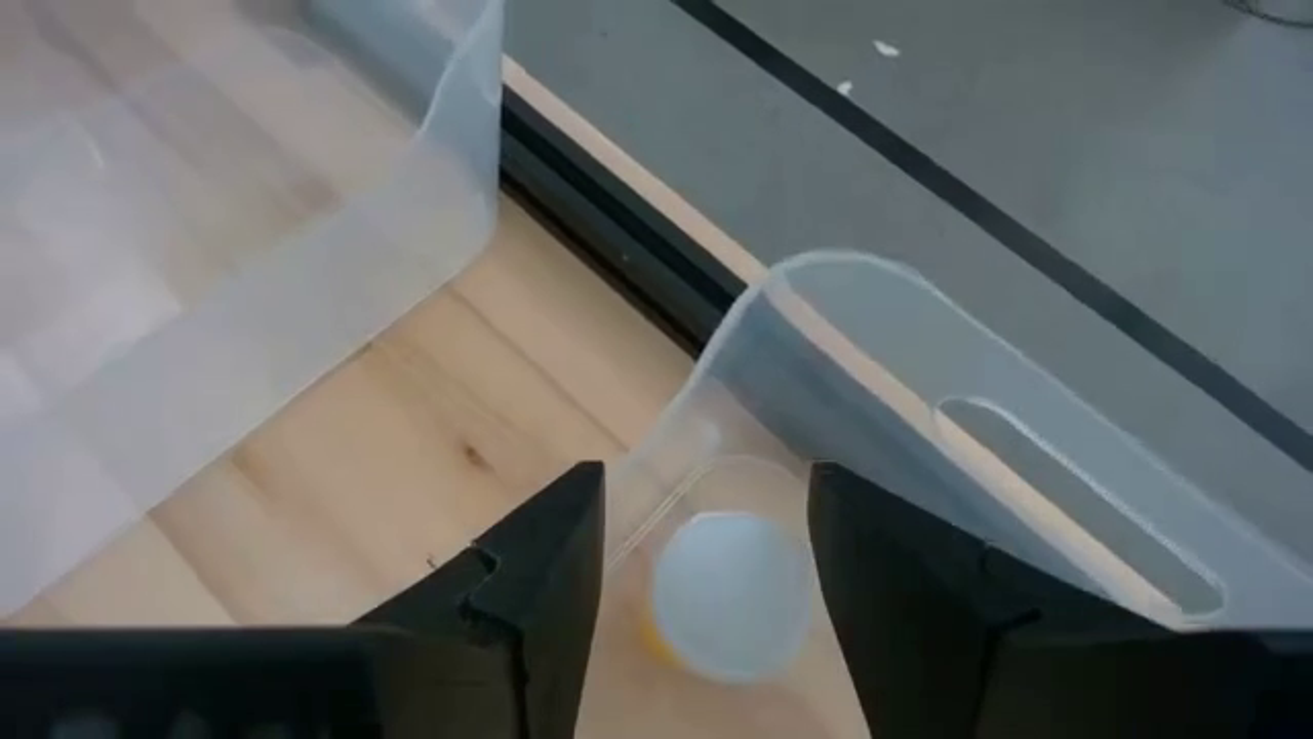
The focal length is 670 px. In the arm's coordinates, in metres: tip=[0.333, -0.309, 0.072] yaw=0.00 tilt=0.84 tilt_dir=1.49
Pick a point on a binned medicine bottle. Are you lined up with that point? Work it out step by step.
Binned medicine bottle: at (731, 596)
Going straight down, the gripper lands at: (686, 547)
Gap right in the image ≈ 0.010 m
Gap up in the image ≈ -0.010 m
Image right, in the arm's axes = (cos(yaw), sin(yaw)) = (cos(0.00), sin(0.00)) = (1.000, 0.000)
Image up, in the arm's axes = (-sin(yaw), cos(yaw)) = (0.000, 1.000)
Move = gap right × image right + gap up × image up = 0.010 × (1.000, 0.000) + (-0.010) × (0.000, 1.000) = (0.010, -0.010) m
New position = tip + move = (0.333, -0.309) + (0.010, -0.010) = (0.343, -0.319) m
Distance to move = √(0.010² + (-0.010)²) = 0.014 m
Lined up (within 0.02 m)? 0.014 < 0.02, so yes
